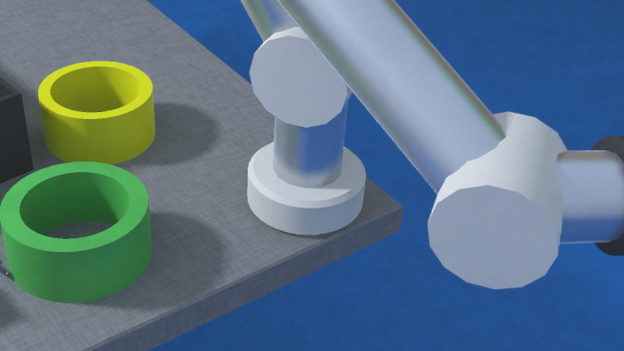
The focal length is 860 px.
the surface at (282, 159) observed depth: 67.3 centimetres.
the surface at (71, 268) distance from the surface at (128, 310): 5.0 centimetres.
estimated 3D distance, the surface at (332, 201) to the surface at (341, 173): 3.6 centimetres.
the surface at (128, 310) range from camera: 61.2 centimetres.
